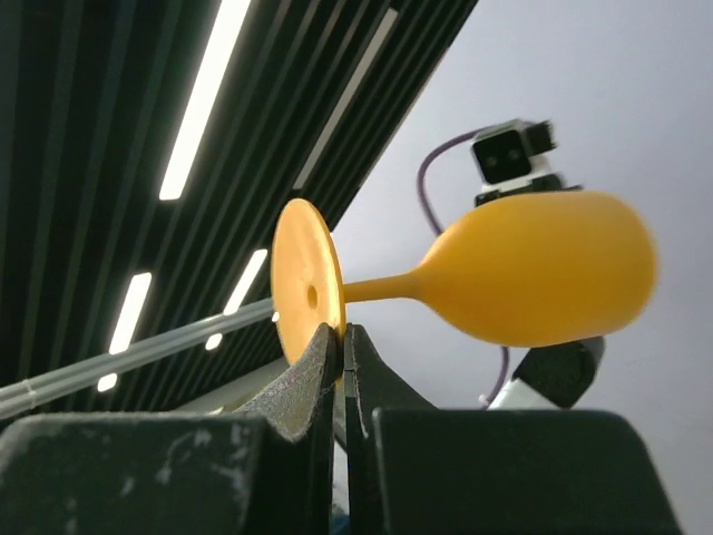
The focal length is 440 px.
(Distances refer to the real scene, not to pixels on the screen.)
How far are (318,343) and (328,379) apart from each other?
0.025 m

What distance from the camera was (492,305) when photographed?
0.158 m

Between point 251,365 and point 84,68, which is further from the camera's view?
point 251,365

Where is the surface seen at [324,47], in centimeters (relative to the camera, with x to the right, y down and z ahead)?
(-15.2, -107.4, 208.4)

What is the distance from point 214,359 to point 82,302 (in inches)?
68.58

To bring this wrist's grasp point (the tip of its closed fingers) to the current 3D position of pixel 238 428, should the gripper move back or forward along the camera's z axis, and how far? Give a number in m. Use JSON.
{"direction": "back", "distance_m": 0.116}

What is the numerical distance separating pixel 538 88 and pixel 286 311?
620 millimetres

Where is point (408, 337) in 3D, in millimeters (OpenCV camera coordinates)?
(105, 133, 883)

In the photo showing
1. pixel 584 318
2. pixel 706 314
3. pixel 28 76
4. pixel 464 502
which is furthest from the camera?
pixel 28 76

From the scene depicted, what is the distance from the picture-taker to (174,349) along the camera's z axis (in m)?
0.800

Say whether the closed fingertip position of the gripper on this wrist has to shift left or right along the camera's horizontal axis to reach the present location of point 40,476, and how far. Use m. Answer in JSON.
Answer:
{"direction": "left", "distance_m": 0.019}

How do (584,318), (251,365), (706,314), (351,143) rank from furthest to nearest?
(251,365)
(351,143)
(706,314)
(584,318)

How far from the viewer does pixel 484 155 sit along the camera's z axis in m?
0.353

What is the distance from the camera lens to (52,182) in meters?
1.675

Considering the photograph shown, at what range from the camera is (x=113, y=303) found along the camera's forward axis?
240.0cm

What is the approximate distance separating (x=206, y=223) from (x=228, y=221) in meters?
0.147

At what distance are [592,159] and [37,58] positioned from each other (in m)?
1.613

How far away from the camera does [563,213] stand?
0.517 feet

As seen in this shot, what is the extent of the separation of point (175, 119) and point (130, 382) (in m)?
2.327

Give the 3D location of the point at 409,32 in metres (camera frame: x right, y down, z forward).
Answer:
(0.291, -1.307, 2.379)

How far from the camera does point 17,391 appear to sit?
1.996ft

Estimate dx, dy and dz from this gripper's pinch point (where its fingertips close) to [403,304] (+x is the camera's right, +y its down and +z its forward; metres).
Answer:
(0.099, 0.047, 0.726)

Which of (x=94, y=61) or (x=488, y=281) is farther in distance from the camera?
(x=94, y=61)

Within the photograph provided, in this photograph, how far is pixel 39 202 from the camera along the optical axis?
5.558 feet

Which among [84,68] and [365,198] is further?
[84,68]

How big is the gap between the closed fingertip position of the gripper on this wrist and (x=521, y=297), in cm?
6.4

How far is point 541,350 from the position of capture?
388mm
